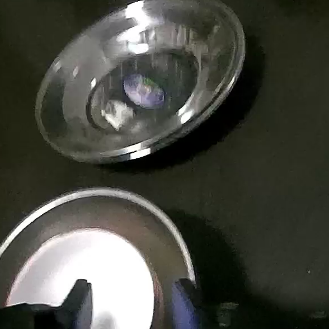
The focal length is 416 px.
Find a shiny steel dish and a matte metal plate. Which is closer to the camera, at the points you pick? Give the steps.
Shiny steel dish: pixel (183, 42), depth ≈ 30.0 cm
Matte metal plate: pixel (166, 232), depth ≈ 17.3 cm
Comparison: 17.3 < 30.0
Answer: matte metal plate
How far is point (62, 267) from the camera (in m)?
0.192
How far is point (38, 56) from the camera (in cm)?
40.9
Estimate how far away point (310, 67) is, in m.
0.261
